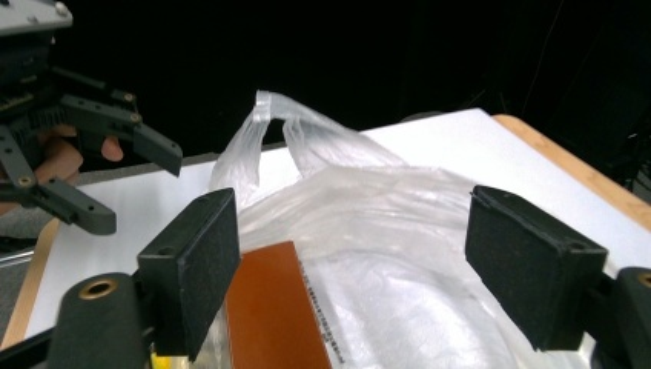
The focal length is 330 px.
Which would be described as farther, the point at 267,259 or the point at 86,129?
the point at 86,129

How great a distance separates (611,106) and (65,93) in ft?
5.132

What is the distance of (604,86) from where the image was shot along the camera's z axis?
3.889ft

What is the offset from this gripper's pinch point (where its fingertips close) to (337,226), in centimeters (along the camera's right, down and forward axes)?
(0.0, 2.4, 13.3)

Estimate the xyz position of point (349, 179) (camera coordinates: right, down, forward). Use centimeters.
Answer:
(1.6, -0.4, 21.8)

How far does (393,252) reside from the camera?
261 millimetres

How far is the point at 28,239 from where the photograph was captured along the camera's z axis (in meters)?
1.114

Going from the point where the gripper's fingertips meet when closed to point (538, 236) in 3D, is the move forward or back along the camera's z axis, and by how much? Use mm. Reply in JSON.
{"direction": "back", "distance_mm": 42}

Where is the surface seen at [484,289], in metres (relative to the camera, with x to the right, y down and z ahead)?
(0.119, 0.078, 0.247)

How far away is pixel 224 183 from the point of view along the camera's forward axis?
22.1 centimetres

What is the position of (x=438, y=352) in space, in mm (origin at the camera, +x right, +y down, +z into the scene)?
(75, 111, 218)

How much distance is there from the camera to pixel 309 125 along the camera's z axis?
0.217 metres

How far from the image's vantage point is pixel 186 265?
65mm

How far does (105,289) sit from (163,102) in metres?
1.217

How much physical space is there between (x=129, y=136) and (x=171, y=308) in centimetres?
21.3

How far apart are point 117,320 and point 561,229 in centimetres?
8.6

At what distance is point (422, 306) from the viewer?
24.3 cm

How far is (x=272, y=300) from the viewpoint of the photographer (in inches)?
7.49

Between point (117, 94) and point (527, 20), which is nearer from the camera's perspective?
point (117, 94)

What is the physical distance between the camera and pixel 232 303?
190 millimetres

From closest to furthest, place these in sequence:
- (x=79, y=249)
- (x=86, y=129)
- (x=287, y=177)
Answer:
(x=86, y=129)
(x=79, y=249)
(x=287, y=177)

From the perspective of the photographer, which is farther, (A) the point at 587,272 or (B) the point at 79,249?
(B) the point at 79,249

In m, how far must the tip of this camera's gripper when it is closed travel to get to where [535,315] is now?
0.059

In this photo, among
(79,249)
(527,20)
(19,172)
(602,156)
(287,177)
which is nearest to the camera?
(19,172)

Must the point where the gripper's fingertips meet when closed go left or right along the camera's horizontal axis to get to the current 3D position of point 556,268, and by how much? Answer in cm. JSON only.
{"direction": "right", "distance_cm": 3.7}

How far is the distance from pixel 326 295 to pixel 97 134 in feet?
0.674

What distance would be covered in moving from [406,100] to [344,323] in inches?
48.92
